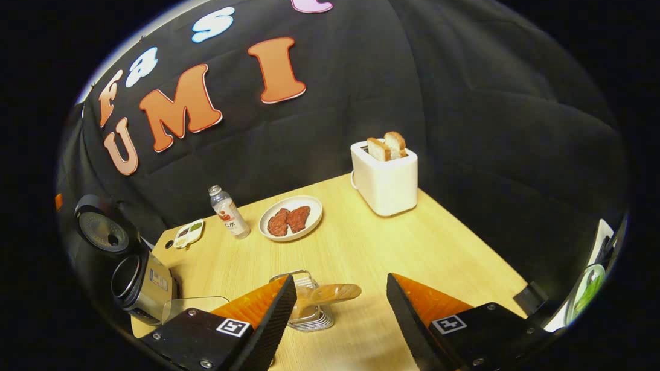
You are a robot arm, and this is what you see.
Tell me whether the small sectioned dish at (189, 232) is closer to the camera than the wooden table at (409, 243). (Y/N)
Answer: N
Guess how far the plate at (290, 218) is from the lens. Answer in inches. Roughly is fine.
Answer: 22 in
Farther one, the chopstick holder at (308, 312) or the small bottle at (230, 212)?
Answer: the small bottle
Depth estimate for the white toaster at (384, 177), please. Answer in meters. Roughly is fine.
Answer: 0.41 m
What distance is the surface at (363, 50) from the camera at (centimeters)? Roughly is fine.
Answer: 58 cm
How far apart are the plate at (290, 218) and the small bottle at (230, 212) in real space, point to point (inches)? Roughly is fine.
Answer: 7 in
